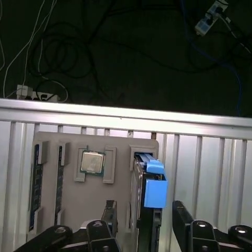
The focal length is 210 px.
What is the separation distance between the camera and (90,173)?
342mm

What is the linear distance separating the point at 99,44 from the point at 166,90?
458 mm

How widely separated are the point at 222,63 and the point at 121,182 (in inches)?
43.39

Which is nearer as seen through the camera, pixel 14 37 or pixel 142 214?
pixel 142 214

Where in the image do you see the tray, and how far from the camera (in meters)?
(70, 199), 0.344 meters

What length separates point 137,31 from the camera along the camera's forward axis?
1176 millimetres

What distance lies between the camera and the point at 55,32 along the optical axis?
1.200 m

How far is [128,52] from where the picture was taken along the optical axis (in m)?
1.178

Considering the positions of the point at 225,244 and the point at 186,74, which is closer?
the point at 225,244

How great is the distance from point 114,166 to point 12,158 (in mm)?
174

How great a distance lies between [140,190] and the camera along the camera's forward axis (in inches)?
7.93

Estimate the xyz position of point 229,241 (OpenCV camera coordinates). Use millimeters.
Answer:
(52, 58, 101)

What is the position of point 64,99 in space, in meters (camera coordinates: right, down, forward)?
(-0.346, -0.153, 1.192)

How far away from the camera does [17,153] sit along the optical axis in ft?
1.162

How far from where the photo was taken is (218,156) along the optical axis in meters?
0.351

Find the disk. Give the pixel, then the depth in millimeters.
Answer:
(155, 192), 194 millimeters

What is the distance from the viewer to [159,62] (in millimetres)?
1176

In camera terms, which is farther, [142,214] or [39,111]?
[39,111]

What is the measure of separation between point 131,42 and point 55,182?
1035mm
